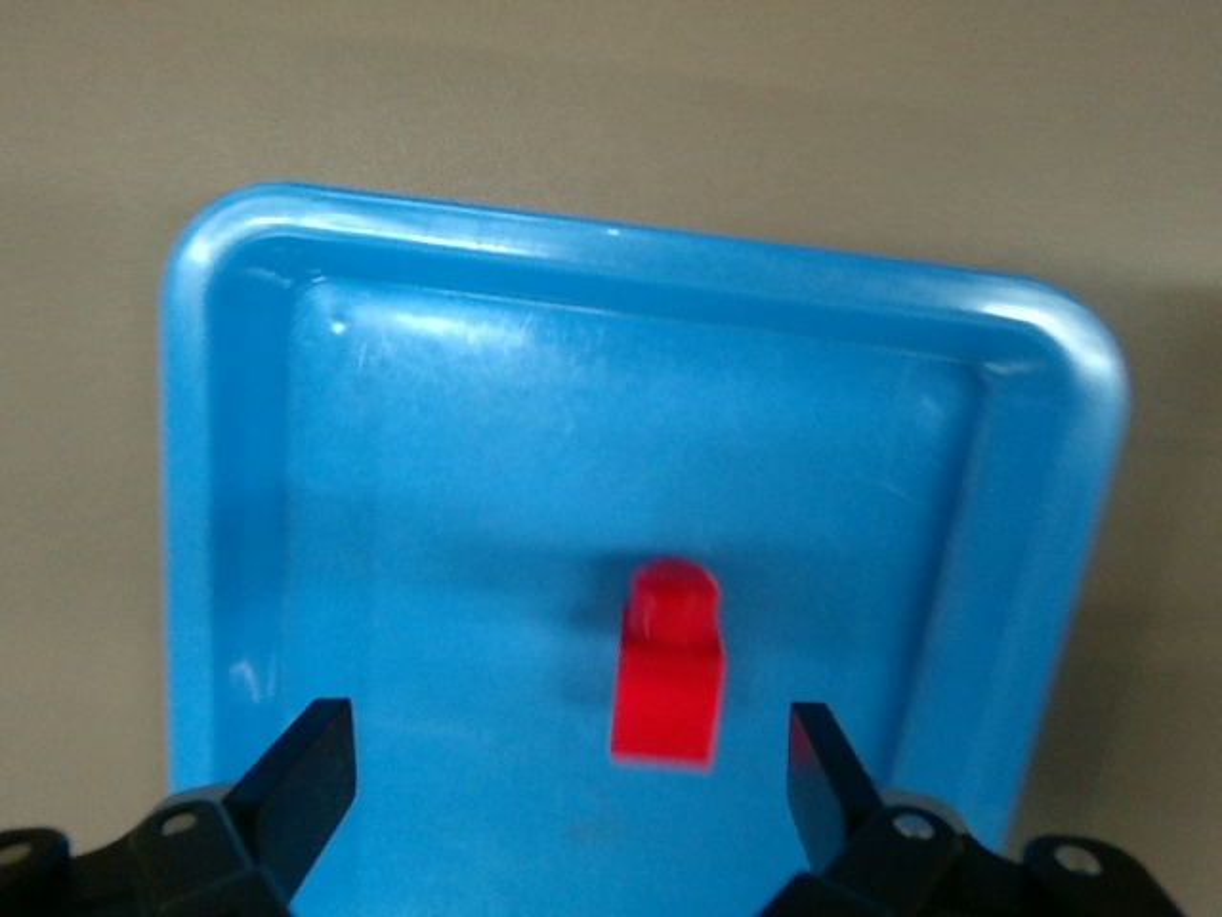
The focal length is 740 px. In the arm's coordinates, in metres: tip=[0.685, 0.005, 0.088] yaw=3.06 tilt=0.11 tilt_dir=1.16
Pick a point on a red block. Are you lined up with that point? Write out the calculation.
Red block: at (673, 663)
Where the gripper would land: (594, 607)
Gap right in the picture ≈ 0.024 m
Gap up in the picture ≈ -0.002 m
Picture right, in the arm's axes = (cos(yaw), sin(yaw)) = (cos(3.06), sin(3.06)) = (-0.997, 0.082)
Picture up, in the arm's axes = (-sin(yaw), cos(yaw)) = (-0.082, -0.997)
Move = gap right × picture right + gap up × picture up = 0.024 × (-0.997, 0.082) + (-0.002) × (-0.082, -0.997) = (-0.024, 0.004) m
Goal = tip + move = (0.685, 0.005) + (-0.024, 0.004) = (0.661, 0.009) m
Length of the move = √((-0.024)² + 0.004²) = 0.024 m
Lined up (within 0.02 m)? 0.024 ≥ 0.02, so no
